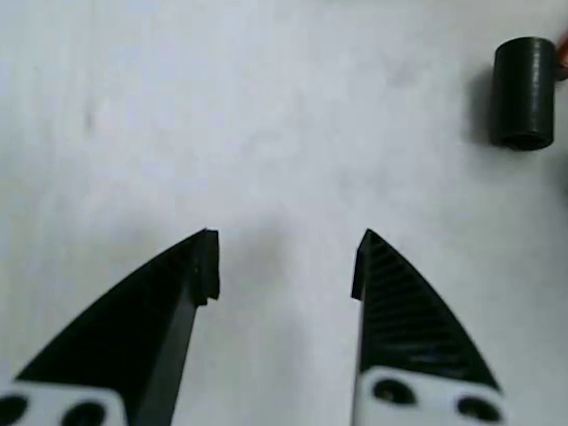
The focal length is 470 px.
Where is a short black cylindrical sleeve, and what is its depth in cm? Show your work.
Position in the image: (522, 96)
Endpoints: (521, 149), (524, 37)
Apparent size = √((524 − 521)² + (149 − 37)²) = 112 px
Actual size ≈ 3.6 cm
Depth = focal length × actual size / apparent size = 470 × 3.6 / 112 = 15.1 cm
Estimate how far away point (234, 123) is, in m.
0.18
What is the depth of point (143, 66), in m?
0.20
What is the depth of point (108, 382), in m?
0.08
